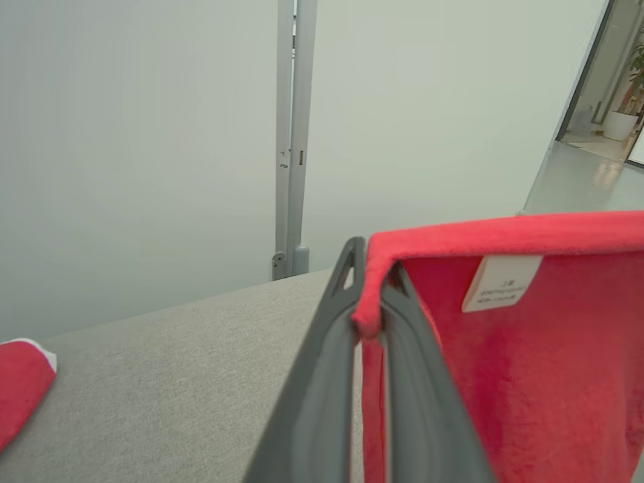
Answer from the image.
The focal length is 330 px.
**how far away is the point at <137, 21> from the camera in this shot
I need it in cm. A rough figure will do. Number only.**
52

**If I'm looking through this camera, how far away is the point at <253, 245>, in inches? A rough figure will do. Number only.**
32

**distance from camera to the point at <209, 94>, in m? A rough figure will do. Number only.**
0.62

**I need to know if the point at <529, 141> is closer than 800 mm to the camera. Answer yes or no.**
no

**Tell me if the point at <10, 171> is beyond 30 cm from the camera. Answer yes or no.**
yes

